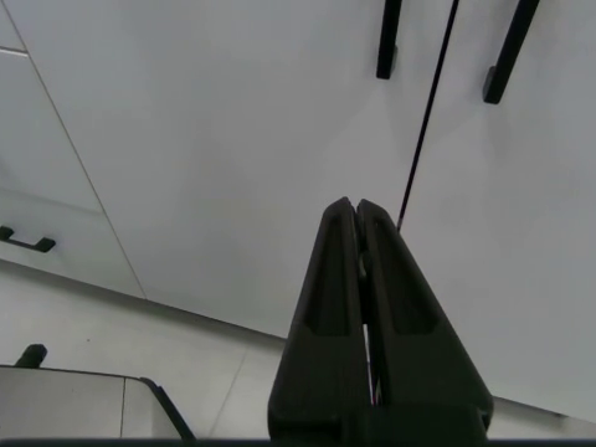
### Which is at less depth: pixel [505, 160] or pixel [13, 157]?
Pixel [505, 160]

### Which is at less depth: pixel [272, 232] or pixel [117, 246]?
Pixel [272, 232]

### Let me know the depth of pixel [15, 149].
0.529 metres

### the depth at pixel [545, 392]?
0.551 metres

